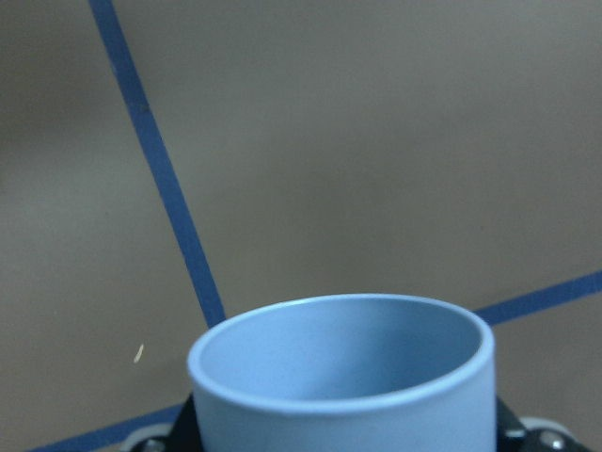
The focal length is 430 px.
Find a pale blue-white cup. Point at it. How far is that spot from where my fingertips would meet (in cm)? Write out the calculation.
Where the fingertips would meet: pixel (336, 386), depth ≈ 16.0 cm
Pale blue-white cup: pixel (360, 372), depth ≈ 15.8 cm
Forward = object depth - fingertip depth = 15.8 - 16.0 = -0.2 cm
Right of the fingertips ≈ 0.9 cm
Down from the fingertips ≈ -0.6 cm
Total distance = √(forward² + right² + down²) = √((-0.2)² + 0.9² + (-0.6)²) = 1.1 cm
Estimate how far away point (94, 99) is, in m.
0.202
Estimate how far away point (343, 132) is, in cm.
20.1
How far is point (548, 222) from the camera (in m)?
0.204
